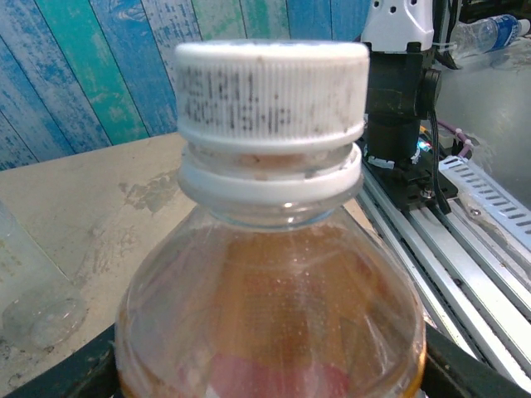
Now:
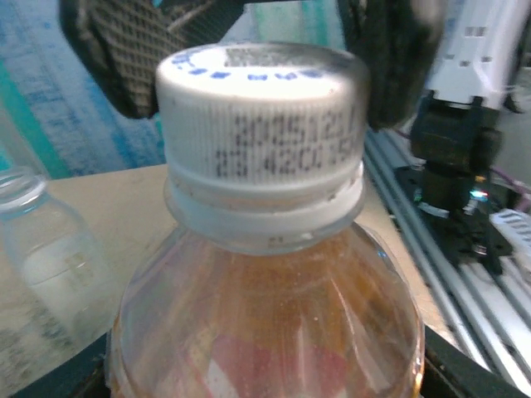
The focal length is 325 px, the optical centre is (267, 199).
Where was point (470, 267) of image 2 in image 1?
[418, 211]
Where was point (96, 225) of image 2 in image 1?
[32, 217]
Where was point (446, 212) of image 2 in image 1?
[393, 163]
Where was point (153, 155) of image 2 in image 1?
[94, 139]
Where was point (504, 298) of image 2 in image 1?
[452, 237]
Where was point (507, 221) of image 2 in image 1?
[451, 167]
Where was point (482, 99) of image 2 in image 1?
[417, 45]
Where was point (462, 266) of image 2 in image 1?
[411, 212]
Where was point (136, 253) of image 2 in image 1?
[79, 239]
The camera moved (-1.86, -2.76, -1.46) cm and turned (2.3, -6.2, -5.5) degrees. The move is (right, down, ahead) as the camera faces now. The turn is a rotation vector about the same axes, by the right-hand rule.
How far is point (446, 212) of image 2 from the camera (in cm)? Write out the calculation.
In image 1: (393, 163)
Lens distortion: small
With the camera's turn undone = (393, 163) rotated by (-2.3, 6.2, 5.5) degrees = (437, 189)
Disparity in y = 189 - 212 = -23 px
Pixels from centre = 189 - 199 = -10 px
Depth = (focal length * move down - pixels from centre * move ahead) / disparity = (325 * (-2.76) - (-10) * (-1.46)) / (-23) = (-897 - 14.6) / (-23) = -911.6 / (-23) = 39.6 cm
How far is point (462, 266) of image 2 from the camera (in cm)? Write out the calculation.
In image 1: (411, 212)
Lens distortion: small
With the camera's turn undone = (411, 212) rotated by (-2.3, 6.2, 5.5) degrees = (453, 243)
Disparity in y = 243 - 266 = -23 px
Pixels from centre = 243 - 199 = 44 px
Depth = (focal length * move down - pixels from centre * move ahead) / disparity = (325 * (-2.76) - 44 * (-1.46)) / (-23) = (-897 - (-64.24)) / (-23) = -832.76 / (-23) = 36.2 cm
